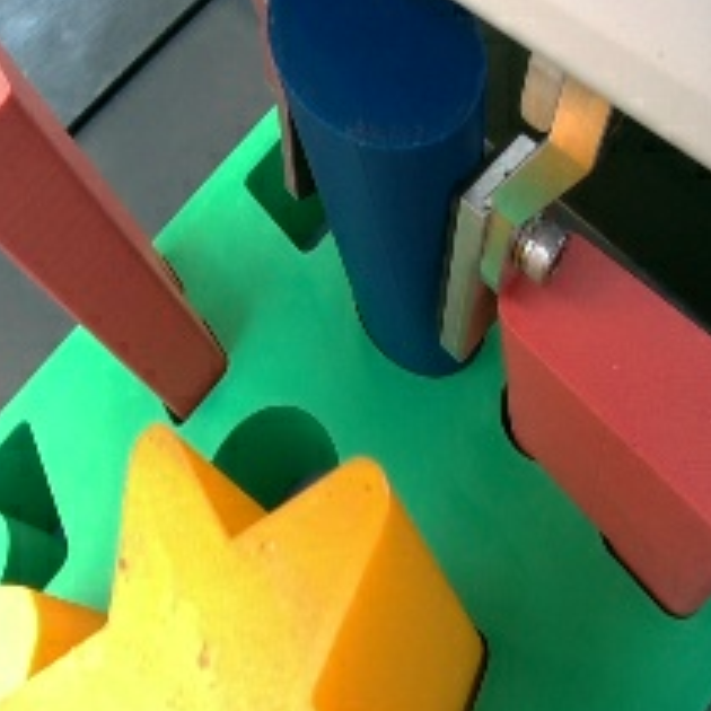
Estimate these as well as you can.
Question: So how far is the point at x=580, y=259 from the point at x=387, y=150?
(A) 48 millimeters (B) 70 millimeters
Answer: (A)

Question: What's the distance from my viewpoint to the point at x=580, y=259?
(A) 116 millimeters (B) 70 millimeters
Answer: (A)

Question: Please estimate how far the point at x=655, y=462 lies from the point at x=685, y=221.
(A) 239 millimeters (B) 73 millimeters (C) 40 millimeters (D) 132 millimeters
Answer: (D)

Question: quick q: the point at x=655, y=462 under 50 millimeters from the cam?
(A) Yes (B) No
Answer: (B)

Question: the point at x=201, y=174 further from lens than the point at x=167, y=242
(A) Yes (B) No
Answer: (A)

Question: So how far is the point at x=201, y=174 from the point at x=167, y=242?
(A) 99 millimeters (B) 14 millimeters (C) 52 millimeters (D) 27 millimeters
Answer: (A)

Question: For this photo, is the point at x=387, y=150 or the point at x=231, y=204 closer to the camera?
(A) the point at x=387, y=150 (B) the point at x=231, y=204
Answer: (A)

